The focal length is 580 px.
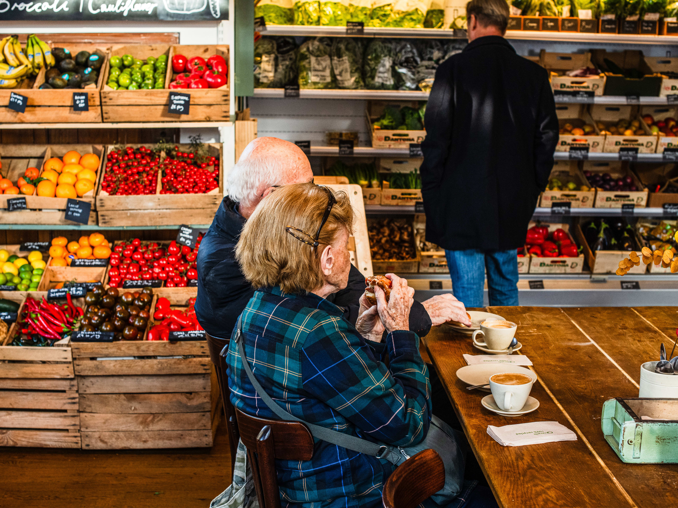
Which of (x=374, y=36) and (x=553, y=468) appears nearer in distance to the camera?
(x=553, y=468)

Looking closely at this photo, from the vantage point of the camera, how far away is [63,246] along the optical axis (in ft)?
11.6

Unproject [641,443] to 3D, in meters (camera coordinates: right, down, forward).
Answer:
(0.62, 0.39, 1.18)

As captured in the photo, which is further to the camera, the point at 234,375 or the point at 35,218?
the point at 35,218

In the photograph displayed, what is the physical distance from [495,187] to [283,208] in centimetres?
199

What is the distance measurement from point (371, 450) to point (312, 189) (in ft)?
2.08

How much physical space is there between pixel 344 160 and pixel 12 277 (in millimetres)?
2700

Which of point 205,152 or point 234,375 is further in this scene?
point 205,152

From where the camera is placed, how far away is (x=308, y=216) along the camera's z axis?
1373 millimetres

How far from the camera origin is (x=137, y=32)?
11.5 ft

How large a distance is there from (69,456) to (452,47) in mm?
3995

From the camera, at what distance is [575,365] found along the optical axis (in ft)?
5.62

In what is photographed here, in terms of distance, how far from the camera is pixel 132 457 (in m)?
2.93

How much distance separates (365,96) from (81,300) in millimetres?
2496

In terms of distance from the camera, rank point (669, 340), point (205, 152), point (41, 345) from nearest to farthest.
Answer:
point (669, 340) → point (41, 345) → point (205, 152)

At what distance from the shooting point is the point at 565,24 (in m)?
4.45

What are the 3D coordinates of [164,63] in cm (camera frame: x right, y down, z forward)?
(-104, -114, 342)

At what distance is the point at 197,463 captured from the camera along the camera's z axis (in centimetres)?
286

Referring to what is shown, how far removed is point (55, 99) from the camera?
10.3 feet

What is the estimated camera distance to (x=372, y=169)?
4734 mm

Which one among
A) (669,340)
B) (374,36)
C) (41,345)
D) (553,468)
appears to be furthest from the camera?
(374,36)

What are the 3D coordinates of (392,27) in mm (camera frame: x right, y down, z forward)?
(405, -1716, 4355)

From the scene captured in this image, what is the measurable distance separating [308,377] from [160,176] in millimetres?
2406
